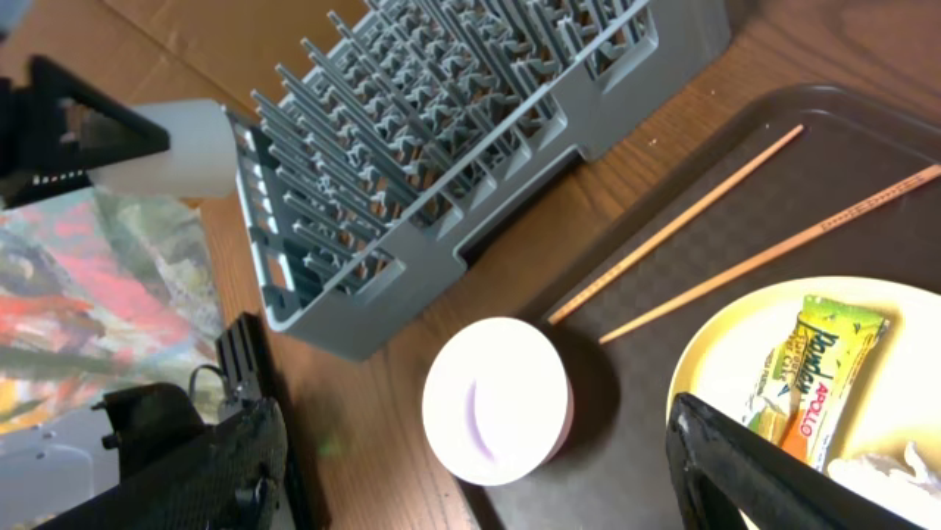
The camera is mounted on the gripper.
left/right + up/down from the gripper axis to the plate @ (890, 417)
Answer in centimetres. right by 23.6 centimetres; down by 11.7 centimetres
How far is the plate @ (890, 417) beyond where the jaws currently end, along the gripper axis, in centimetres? 13.5 centimetres
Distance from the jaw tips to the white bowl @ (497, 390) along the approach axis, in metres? 0.241 metres
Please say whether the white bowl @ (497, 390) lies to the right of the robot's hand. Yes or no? yes
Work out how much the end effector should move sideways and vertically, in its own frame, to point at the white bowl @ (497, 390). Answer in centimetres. right by 2.4 centimetres; down by 18.7 centimetres
